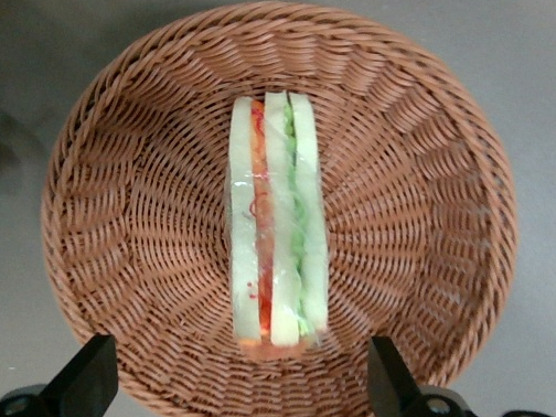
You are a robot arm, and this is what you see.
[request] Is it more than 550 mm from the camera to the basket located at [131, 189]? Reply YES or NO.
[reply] NO
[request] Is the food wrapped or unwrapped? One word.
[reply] Wrapped
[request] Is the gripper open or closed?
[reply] The gripper is open.
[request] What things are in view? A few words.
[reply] Sandwich, wicker basket, black gripper fingers, grey surface
